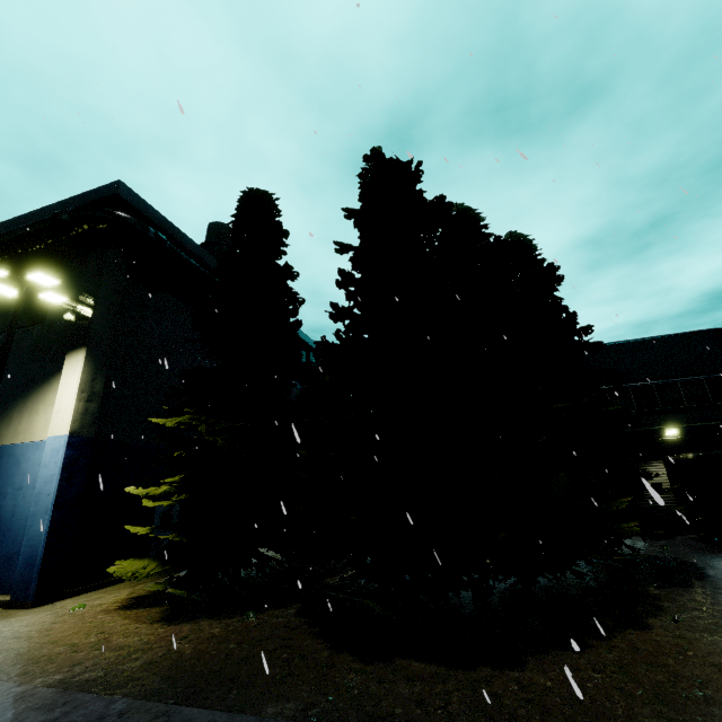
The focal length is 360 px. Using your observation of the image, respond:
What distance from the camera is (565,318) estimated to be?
1433cm

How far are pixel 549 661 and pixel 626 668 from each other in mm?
1128

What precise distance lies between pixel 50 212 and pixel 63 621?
16442 mm

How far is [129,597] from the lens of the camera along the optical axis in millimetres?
11578

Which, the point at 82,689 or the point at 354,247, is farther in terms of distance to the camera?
the point at 354,247

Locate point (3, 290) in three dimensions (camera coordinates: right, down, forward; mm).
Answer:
(-11946, -2359, 12078)

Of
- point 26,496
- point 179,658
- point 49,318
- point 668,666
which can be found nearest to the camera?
point 668,666

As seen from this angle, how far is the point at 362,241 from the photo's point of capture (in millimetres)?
13023

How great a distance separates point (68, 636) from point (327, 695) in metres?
7.14

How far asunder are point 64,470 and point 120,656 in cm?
766

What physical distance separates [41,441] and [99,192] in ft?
34.7

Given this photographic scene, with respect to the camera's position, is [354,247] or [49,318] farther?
[49,318]

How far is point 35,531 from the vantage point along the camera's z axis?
11.7 meters

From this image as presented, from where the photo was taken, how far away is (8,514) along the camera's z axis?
13.0 m

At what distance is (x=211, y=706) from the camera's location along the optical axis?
17.7 feet

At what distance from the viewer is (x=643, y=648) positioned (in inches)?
255

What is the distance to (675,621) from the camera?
24.3 ft

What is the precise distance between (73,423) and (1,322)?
8.72 m

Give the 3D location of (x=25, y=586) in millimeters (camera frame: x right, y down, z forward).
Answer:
(-10423, 6989, 11211)

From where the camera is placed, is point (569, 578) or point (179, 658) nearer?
point (179, 658)

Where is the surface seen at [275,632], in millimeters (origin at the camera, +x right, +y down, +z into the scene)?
(-1906, 6071, 8078)

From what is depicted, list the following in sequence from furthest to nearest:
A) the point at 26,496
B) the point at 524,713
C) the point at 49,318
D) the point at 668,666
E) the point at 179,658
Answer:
1. the point at 49,318
2. the point at 26,496
3. the point at 179,658
4. the point at 668,666
5. the point at 524,713

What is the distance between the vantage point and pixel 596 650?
6480 millimetres
